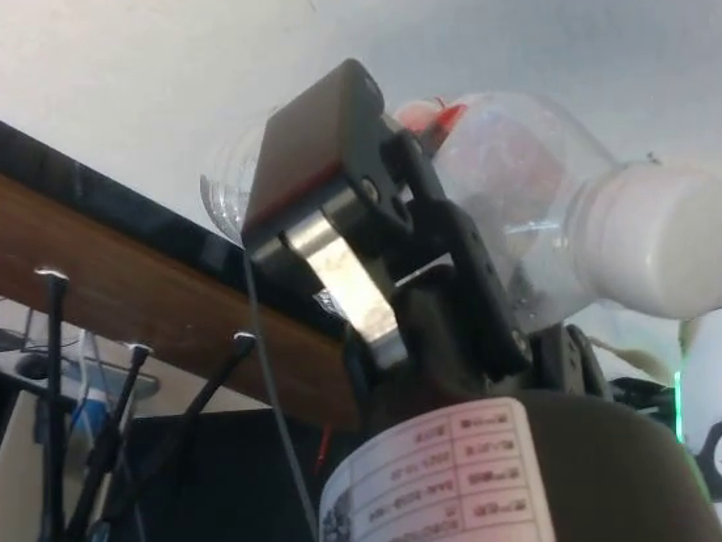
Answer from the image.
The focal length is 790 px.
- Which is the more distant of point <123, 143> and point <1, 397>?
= point <1, 397>
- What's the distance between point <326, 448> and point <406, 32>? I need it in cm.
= 113.4
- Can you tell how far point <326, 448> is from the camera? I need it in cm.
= 146.4
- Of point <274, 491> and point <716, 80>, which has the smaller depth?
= point <716, 80>
